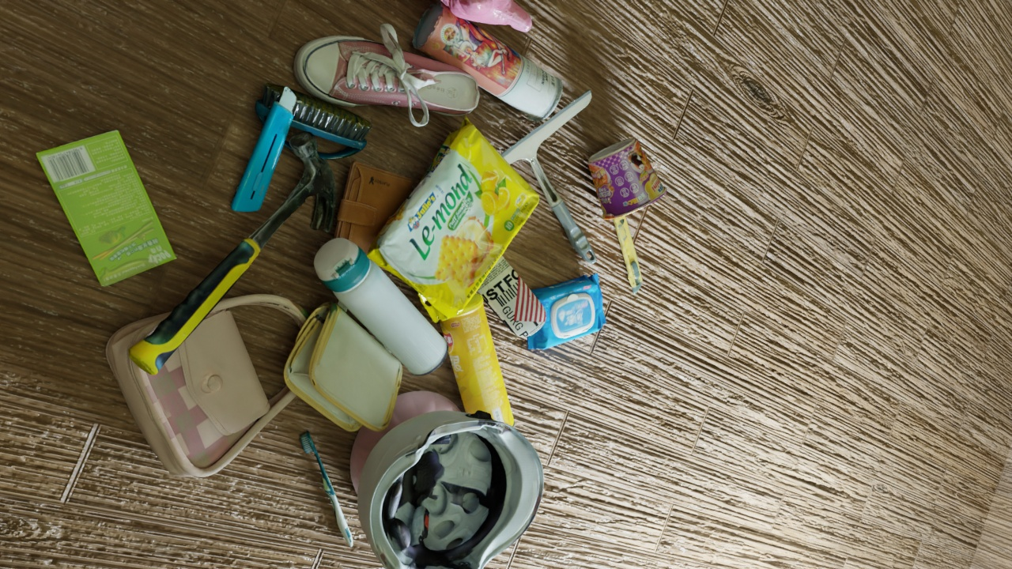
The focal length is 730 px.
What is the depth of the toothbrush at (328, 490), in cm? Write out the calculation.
Edge pixels: (302, 432), (352, 546)
Physical span across the view: about 17.1 cm
Span in pixels = sqrt((352 - 302)^2 + (546 - 432)^2) = 124 px
Distance from the camera = focal length * physical span / span in pixels = 730 * 17.1 / 124 = 100.7 cm
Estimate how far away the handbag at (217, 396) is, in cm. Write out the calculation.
Edge pixels: (122, 395), (294, 395)
Physical span across the view: about 21.0 cm
Span in pixels = 294 - 122 = 172 px
Distance from the camera = focal length * physical span / span in pixels = 730 * 21.0 / 172 = 89.1 cm
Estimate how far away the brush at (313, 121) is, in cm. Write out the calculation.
Edge pixels: (257, 100), (364, 147)
Physical span across the view: about 14.6 cm
Span in pixels = sqrt((364 - 257)^2 + (147 - 100)^2) = 117 px
Distance from the camera = focal length * physical span / span in pixels = 730 * 14.6 / 117 = 91.1 cm
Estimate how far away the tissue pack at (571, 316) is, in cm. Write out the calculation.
Edge pixels: (526, 339), (605, 317)
Physical span across the view: about 13.0 cm
Span in pixels = sqrt((605 - 526)^2 + (339 - 317)^2) = 82 px
Distance from the camera = focal length * physical span / span in pixels = 730 * 13.0 / 82 = 115.7 cm
